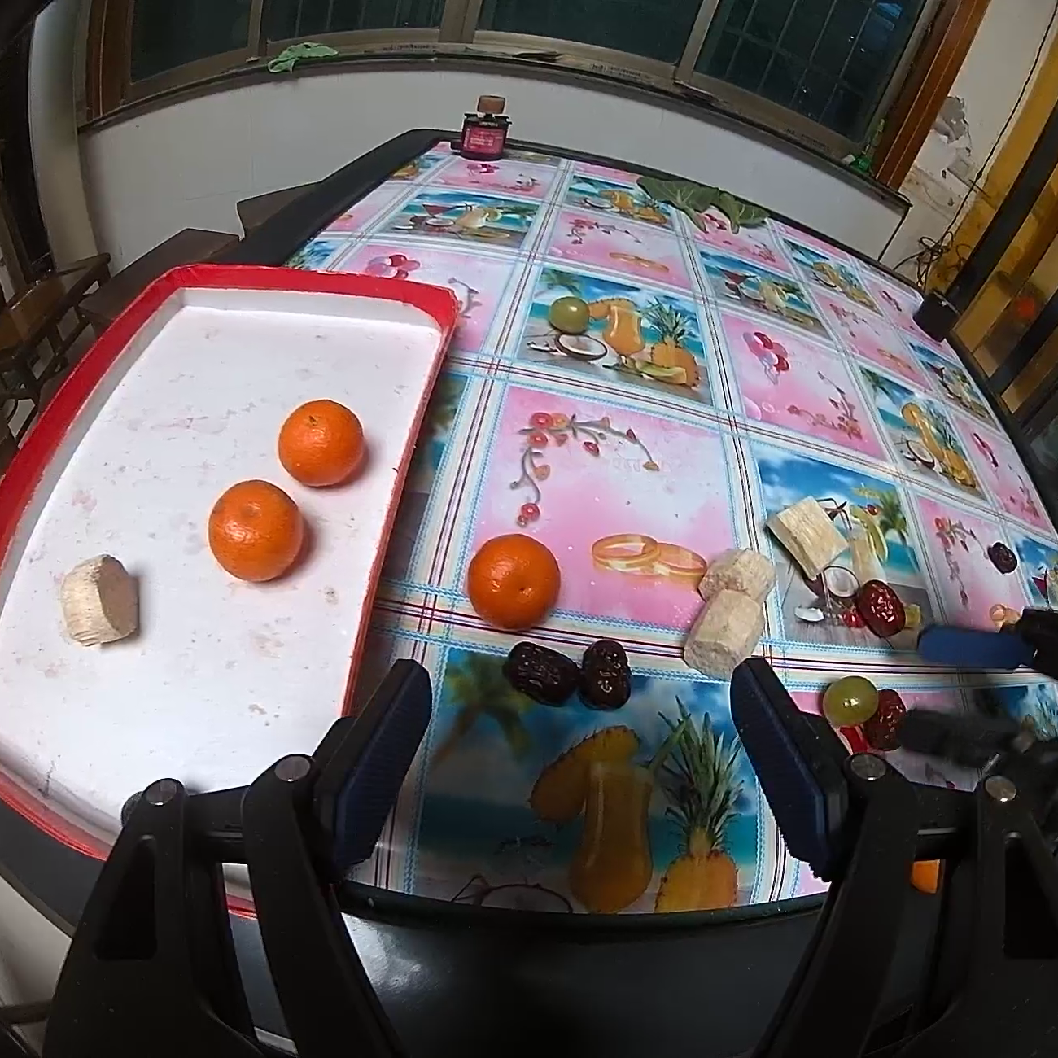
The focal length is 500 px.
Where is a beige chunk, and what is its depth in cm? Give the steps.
Pixel: (724, 633)
Endpoints: (703, 673), (748, 595)
Span in the image = sqrt((748 - 703)^2 + (673 - 595)^2) = 90 px
Actual span: about 3.6 cm
Distance = focal length * actual span / span in the image = 500 * 3.6 / 90 = 20.0 cm
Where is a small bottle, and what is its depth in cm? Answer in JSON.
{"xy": [484, 130], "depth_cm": 46.6}
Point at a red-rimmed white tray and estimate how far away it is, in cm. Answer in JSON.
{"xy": [231, 677], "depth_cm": 14.0}
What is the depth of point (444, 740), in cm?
15.8
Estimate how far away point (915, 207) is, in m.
1.062
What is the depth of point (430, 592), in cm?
19.0
